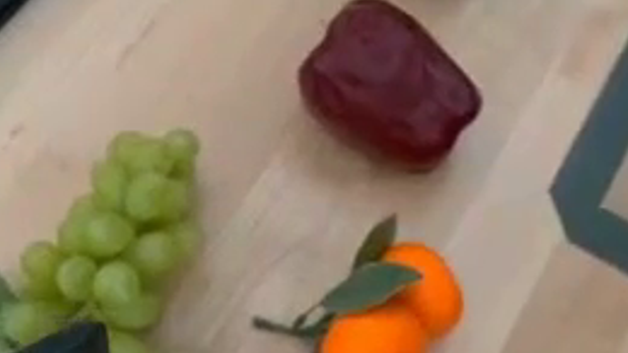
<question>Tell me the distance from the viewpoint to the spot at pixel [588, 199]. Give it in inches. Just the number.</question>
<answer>15.4</answer>
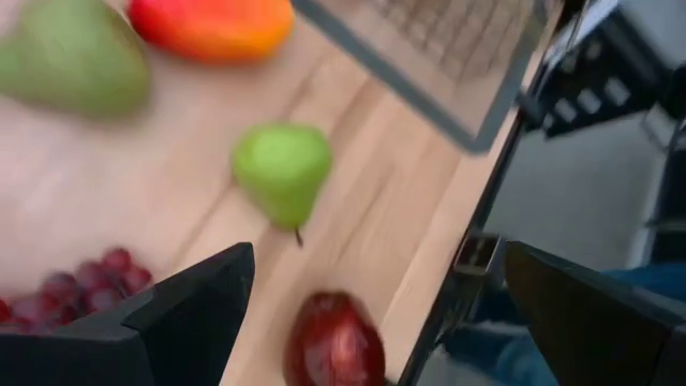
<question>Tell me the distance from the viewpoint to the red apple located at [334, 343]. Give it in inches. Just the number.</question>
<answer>9.5</answer>
